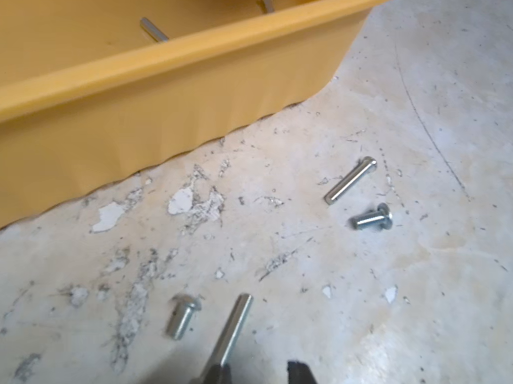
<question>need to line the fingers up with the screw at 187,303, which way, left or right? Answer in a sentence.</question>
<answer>Aligning the TCP with the screw at 187,303 requires a shift to the left.</answer>
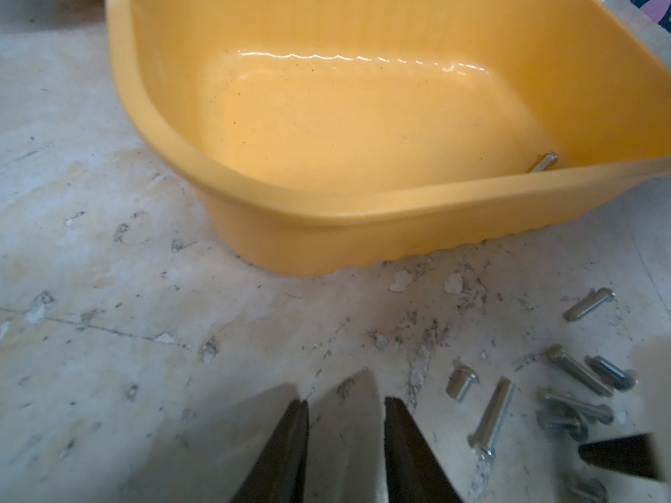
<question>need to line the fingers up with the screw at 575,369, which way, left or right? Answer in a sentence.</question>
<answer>Aligning the TCP with the screw at 575,369 requires a shift to the right.</answer>
